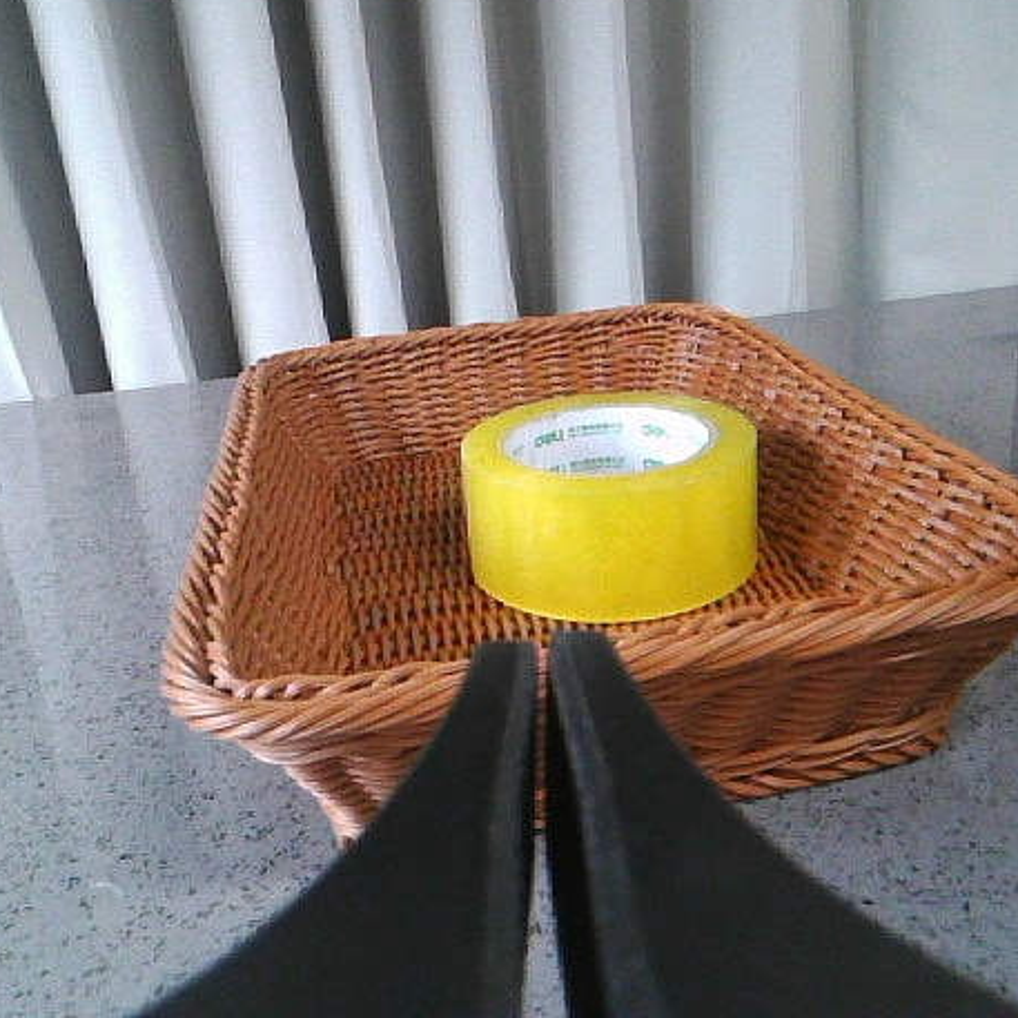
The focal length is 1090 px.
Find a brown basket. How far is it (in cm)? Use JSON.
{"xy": [290, 684], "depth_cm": 23.8}
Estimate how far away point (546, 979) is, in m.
0.256
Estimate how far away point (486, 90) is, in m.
0.723
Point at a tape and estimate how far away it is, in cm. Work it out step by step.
Location: (609, 509)
Opposite edges: (466, 509), (756, 509)
Size in pixels = 756 - 466 = 290 px
True size ≈ 10.2 cm
Distance = focal length × true size / size in pixels = 1090 × 10.2 / 290 = 38.3 cm
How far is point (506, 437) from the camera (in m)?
0.410
